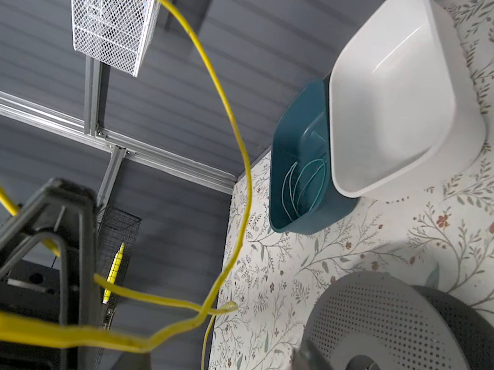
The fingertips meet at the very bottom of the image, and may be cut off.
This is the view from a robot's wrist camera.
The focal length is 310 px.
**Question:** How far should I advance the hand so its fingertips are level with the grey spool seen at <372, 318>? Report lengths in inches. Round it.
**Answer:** 6 inches

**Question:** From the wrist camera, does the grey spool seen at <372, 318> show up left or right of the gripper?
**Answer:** right

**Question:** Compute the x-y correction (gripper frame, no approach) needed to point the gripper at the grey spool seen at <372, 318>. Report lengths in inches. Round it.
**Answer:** right: 6 inches; down: 6 inches

